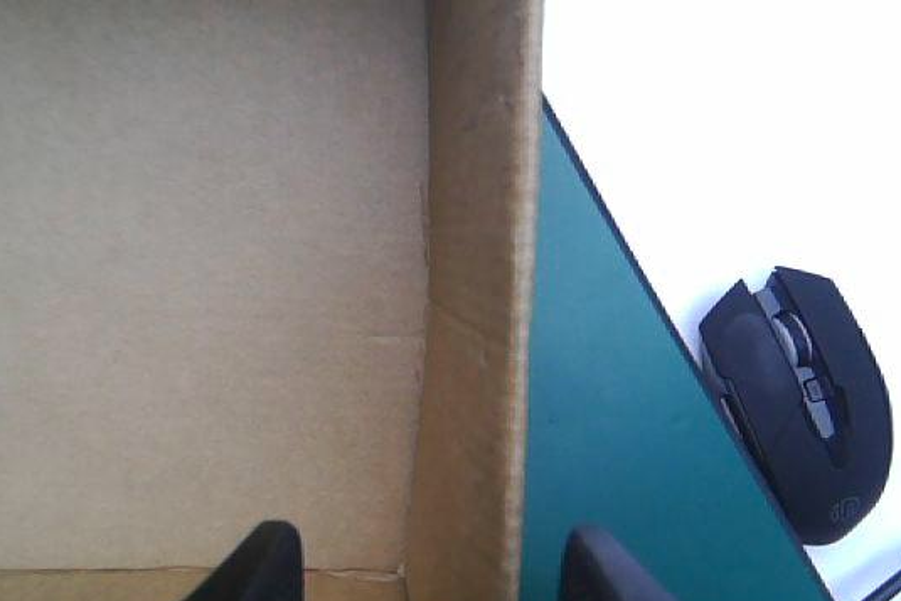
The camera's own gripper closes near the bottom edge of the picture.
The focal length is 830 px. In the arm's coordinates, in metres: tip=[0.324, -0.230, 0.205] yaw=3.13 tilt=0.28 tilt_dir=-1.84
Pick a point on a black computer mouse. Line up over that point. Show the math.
Black computer mouse: at (804, 406)
Spot straight below the gripper: (390, 409)
Gap right in the image ≈ 0.141 m
Gap up in the image ≈ 0.006 m
Image right, in the arm's axes = (cos(yaw), sin(yaw)) = (cos(3.13), sin(3.13)) = (-1.000, 0.012)
Image up, in the arm's axes = (-sin(yaw), cos(yaw)) = (-0.012, -1.000)
Move = gap right × image right + gap up × image up = 0.141 × (-1.000, 0.012) + 0.006 × (-0.012, -1.000) = (-0.141, -0.004) m
New position = tip + move = (0.324, -0.230) + (-0.141, -0.004) = (0.183, -0.234) m
Distance to move = √((-0.141)² + (-0.004)²) = 0.141 m
Lined up before the move (within 0.02 m)? 0.141 ≥ 0.02, so no
